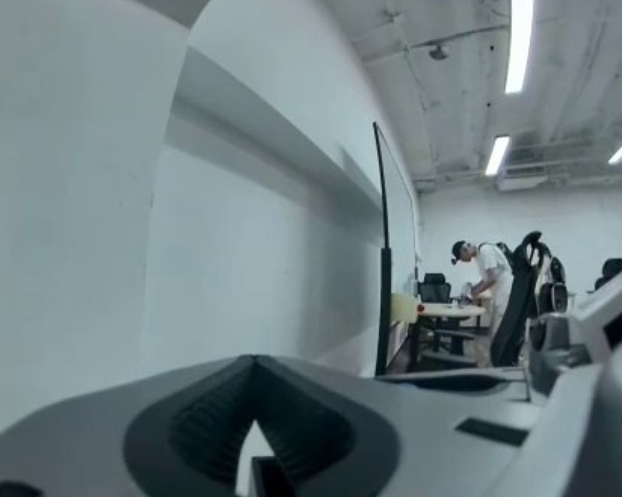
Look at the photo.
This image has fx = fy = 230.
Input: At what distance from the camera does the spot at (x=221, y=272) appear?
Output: 554 millimetres
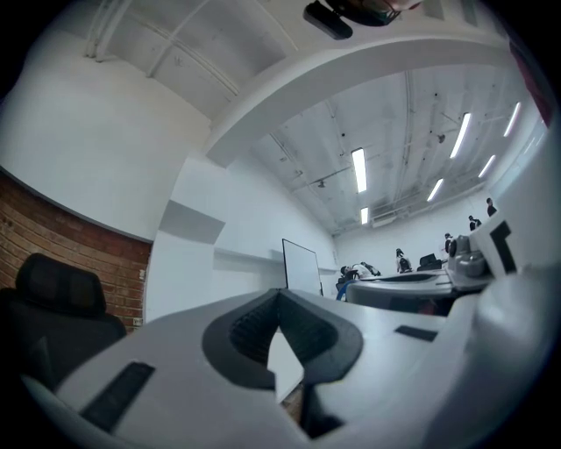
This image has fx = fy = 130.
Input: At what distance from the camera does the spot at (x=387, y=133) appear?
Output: 1899 millimetres
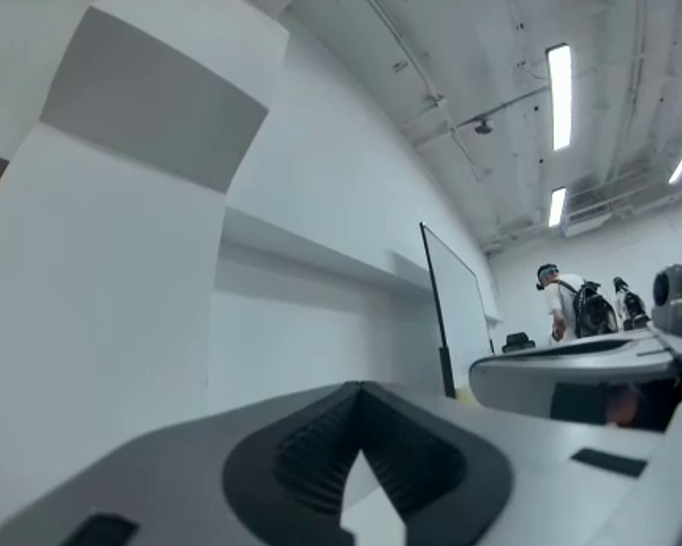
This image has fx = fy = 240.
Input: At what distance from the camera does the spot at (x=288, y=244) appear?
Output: 682 millimetres
